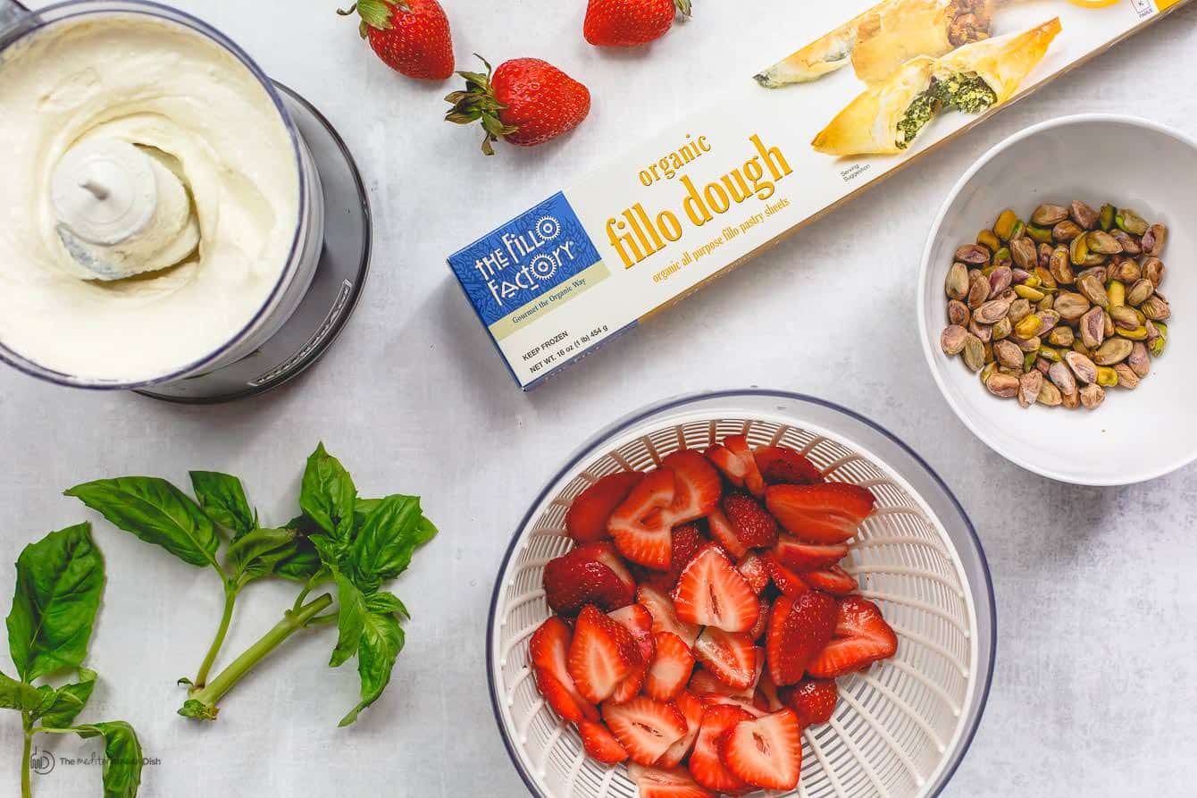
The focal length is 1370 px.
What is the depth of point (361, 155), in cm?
54.3
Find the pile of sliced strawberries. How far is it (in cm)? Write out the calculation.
Location: (707, 619)
Edge pixels: (631, 774), (796, 454)
Size in the image = sqrt((796 - 631)^2 + (774 - 454)^2) = 360 px
Physical size ≈ 13.6 cm
Distance from the camera = focal length * physical size / size in the image = 1370 * 13.6 / 360 = 51.8 cm
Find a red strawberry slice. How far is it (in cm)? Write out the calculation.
Location: (820, 509)
Edge pixels: (766, 505), (870, 512)
Size in the image = sqrt((870 - 766)^2 + (512 - 505)^2) = 104 px
Physical size ≈ 3.9 cm
Distance from the camera = focal length * physical size / size in the image = 1370 * 3.9 / 104 = 51.4 cm
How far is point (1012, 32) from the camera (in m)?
0.511
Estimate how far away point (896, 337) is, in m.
0.547
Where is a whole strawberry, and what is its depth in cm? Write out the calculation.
Location: (520, 102)
Edge pixels: (447, 101), (589, 102)
Size in the image = sqrt((589 - 447)^2 + (102 - 101)^2) = 142 px
Physical size ≈ 5.4 cm
Distance from the camera = focal length * physical size / size in the image = 1370 * 5.4 / 142 = 52.1 cm
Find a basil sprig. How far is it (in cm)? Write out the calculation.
Location: (282, 552)
Edge pixels: (67, 491), (405, 607)
Size in the image = sqrt((405 - 67)^2 + (607 - 491)^2) = 357 px
Physical size ≈ 13.9 cm
Distance from the camera = focal length * physical size / size in the image = 1370 * 13.9 / 357 = 53.3 cm
